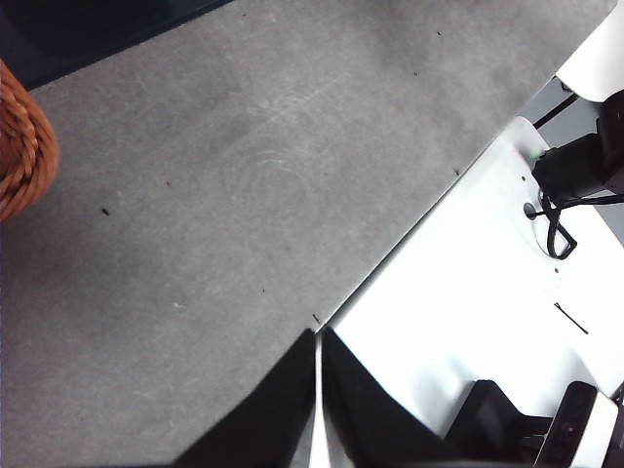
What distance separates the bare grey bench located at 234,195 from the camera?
0.316 meters.

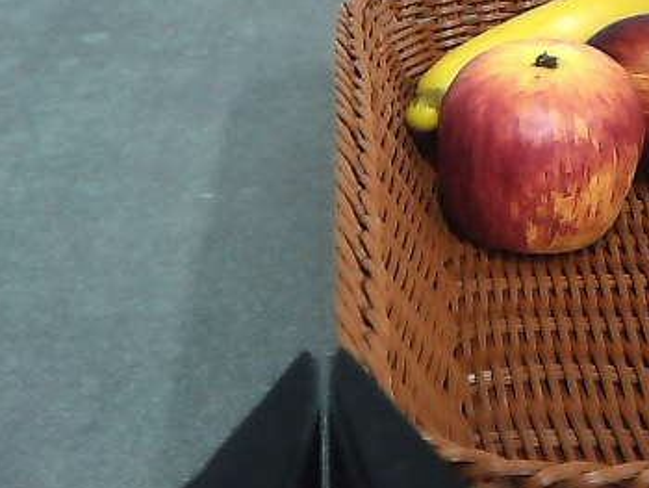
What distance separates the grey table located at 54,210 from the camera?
0.370 meters.

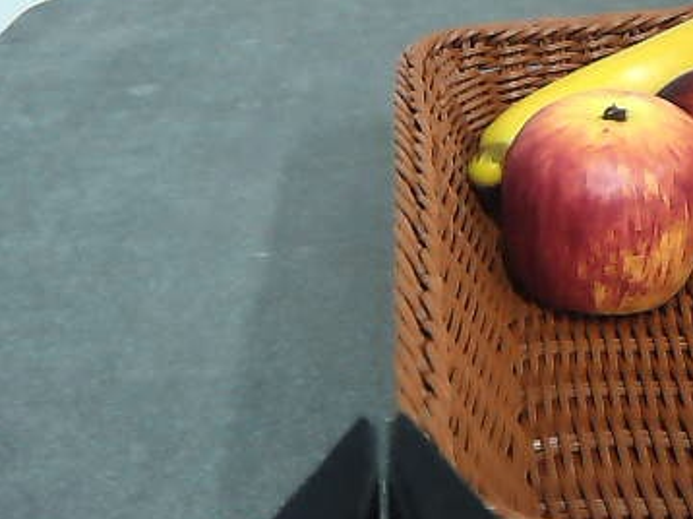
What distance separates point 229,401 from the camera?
0.302 meters.

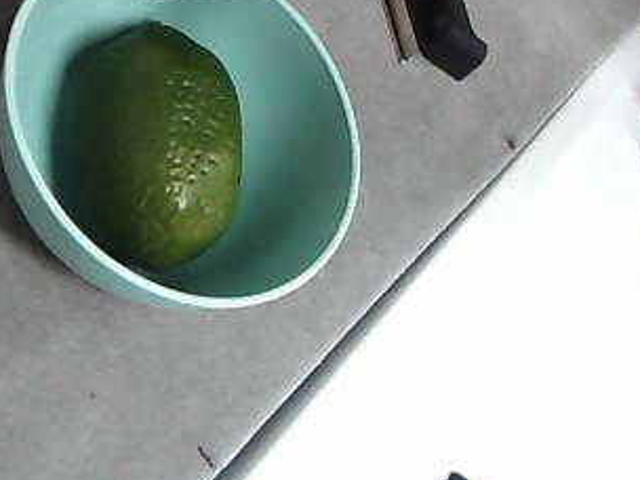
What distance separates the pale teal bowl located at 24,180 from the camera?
0.259 meters.

